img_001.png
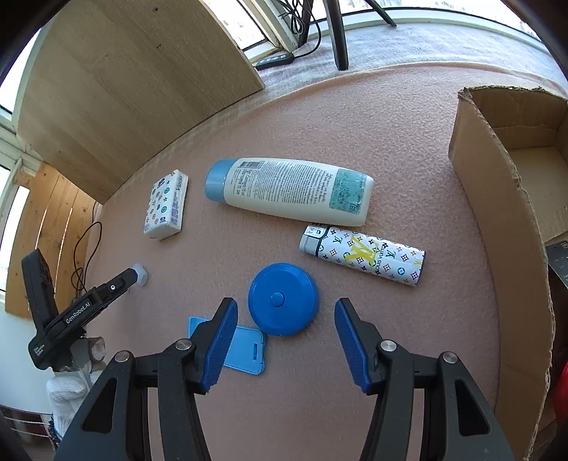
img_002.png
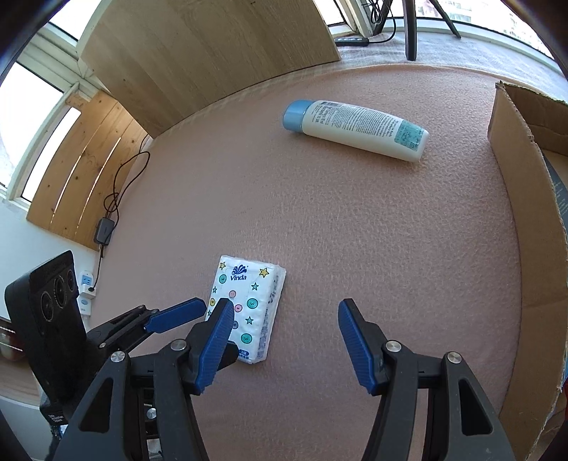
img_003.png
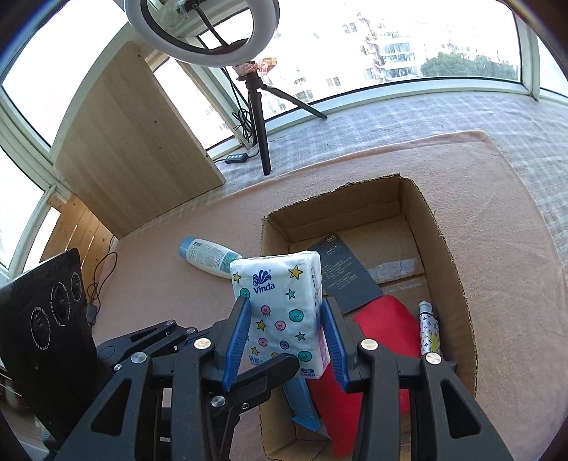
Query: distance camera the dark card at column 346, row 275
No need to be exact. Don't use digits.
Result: twenty-three centimetres
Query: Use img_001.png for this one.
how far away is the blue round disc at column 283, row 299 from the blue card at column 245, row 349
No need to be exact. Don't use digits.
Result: five centimetres
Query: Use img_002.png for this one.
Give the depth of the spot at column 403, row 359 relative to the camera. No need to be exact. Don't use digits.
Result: seven centimetres
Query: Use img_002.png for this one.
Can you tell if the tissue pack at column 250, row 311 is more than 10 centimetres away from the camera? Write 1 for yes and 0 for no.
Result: 1
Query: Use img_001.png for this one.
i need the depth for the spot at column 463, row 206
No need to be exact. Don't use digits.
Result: eleven centimetres
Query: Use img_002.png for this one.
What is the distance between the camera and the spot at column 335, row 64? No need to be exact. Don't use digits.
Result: twenty-four centimetres
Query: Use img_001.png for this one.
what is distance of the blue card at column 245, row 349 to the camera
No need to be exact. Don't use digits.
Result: fifteen centimetres
